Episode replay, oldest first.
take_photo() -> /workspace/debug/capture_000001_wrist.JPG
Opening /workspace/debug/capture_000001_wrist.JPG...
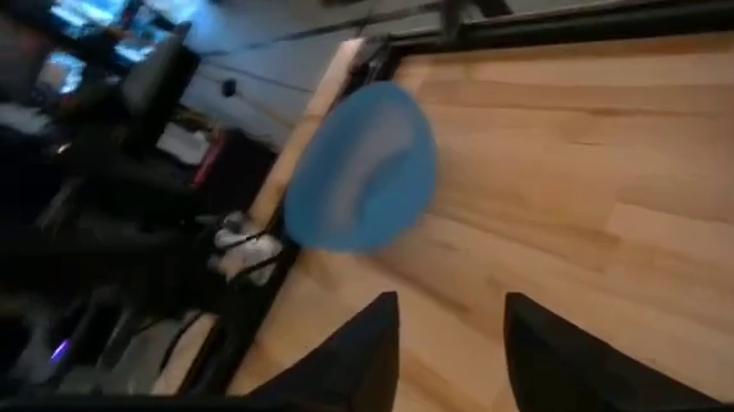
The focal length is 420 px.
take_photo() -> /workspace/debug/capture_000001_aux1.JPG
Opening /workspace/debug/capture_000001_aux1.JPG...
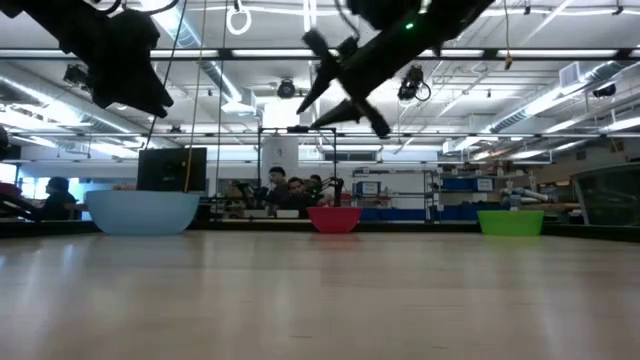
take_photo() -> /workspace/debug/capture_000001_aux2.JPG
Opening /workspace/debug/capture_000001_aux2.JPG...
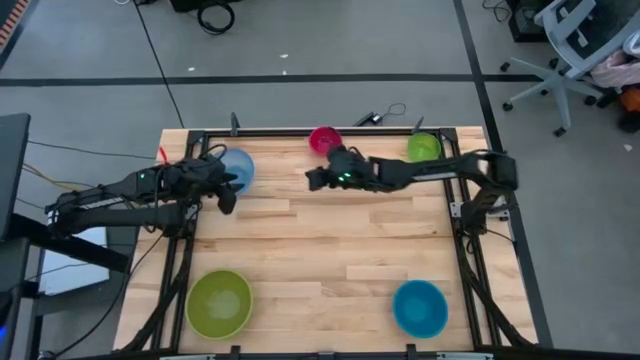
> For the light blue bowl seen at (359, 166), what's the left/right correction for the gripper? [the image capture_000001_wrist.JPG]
7.0 cm left.
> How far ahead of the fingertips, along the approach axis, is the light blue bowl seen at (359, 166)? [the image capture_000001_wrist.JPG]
35.5 cm.
